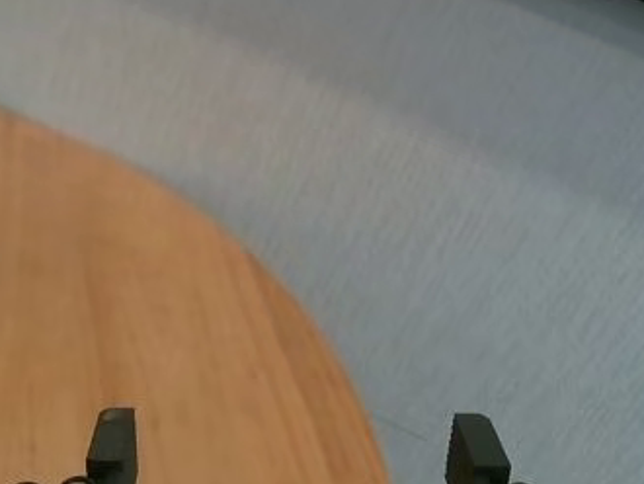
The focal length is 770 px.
For this image, determine the depth of the spot at x=92, y=118. Use cm.
56.4
Give the depth of the spot at x=457, y=8 relative to the camera. Use cm.
49.1
Answer this for the image: the spot at x=55, y=34 closer to the camera than the spot at x=295, y=367? Reply YES or NO.
NO.
